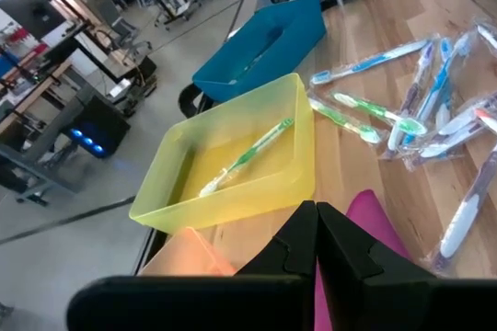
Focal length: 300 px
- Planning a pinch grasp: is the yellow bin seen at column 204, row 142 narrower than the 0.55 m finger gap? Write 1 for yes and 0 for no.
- 1
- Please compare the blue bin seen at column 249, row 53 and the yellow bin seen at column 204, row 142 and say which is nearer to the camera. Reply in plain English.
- Comparing how far the blue bin seen at column 249, row 53 and the yellow bin seen at column 204, row 142 are from the camera, the nearer is the yellow bin.
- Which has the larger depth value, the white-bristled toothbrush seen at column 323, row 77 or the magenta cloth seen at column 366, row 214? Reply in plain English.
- For the white-bristled toothbrush seen at column 323, row 77 versus the magenta cloth seen at column 366, row 214, the deeper object is the white-bristled toothbrush.
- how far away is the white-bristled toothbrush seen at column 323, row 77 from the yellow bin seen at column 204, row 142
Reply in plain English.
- The distance separating the yellow bin seen at column 204, row 142 and the white-bristled toothbrush seen at column 323, row 77 is roughly 0.241 m.
